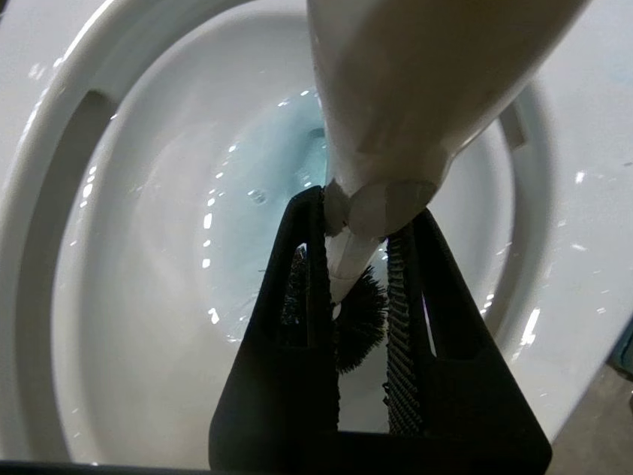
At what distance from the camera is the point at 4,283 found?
264 millimetres

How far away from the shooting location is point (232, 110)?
15.06 inches

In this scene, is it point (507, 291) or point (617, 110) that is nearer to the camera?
point (617, 110)

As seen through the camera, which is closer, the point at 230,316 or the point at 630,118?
the point at 630,118

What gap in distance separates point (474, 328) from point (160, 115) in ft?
1.02

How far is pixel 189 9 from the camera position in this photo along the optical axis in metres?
0.30

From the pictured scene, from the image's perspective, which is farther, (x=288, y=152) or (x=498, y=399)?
(x=288, y=152)

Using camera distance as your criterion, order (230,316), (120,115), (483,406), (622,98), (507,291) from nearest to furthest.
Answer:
(483,406), (622,98), (507,291), (120,115), (230,316)

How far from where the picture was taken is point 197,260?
390 millimetres

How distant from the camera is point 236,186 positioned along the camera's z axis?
1.331 ft

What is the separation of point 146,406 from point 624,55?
36.4 centimetres

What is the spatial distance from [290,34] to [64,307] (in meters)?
0.24

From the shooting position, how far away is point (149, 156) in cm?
35.4

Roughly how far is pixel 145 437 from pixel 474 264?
25.4cm

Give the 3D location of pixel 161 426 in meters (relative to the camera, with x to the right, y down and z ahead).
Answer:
(-0.111, 0.135, 0.344)

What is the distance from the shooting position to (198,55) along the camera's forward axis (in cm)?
33.8

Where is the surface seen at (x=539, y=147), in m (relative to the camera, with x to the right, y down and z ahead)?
(0.126, -0.051, 0.273)

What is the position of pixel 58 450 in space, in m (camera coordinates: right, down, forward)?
(-0.161, 0.133, 0.298)

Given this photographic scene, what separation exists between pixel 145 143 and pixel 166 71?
0.05 m

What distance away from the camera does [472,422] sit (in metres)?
0.07

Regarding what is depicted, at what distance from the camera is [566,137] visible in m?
0.25

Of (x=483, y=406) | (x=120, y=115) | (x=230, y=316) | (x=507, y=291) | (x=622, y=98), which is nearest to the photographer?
(x=483, y=406)

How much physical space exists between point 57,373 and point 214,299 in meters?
0.12
